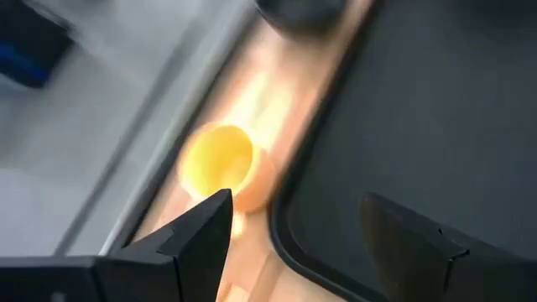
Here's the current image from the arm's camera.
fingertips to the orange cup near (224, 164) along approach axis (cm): 22
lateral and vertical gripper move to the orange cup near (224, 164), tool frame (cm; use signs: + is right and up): -7, -7
